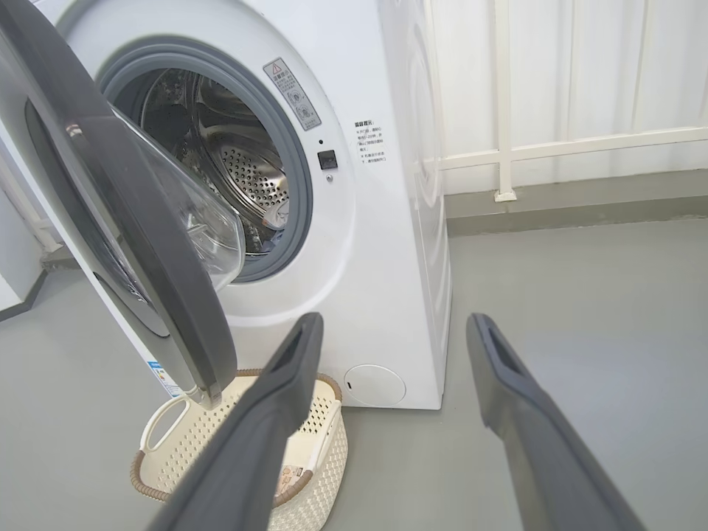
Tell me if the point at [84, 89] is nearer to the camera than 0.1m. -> No.
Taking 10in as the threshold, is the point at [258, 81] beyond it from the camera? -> Yes.
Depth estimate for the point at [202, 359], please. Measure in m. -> Roughly 0.283m.
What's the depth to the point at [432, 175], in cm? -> Roughly 64.0cm.
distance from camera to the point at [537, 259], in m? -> Roughly 0.984m.
